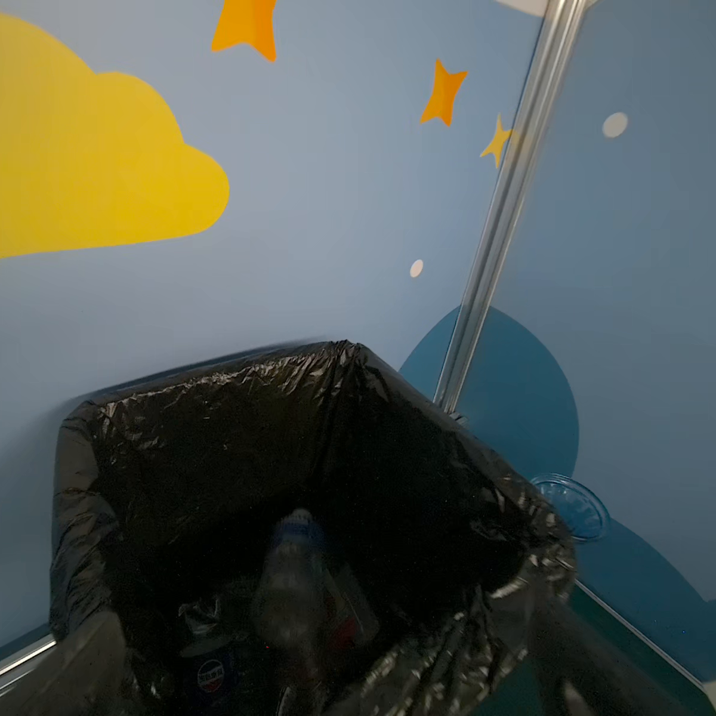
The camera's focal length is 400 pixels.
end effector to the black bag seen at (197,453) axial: 261mm
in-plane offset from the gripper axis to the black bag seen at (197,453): left: 114mm, down: 138mm
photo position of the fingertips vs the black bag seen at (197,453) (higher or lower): lower
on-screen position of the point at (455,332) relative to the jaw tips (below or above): above
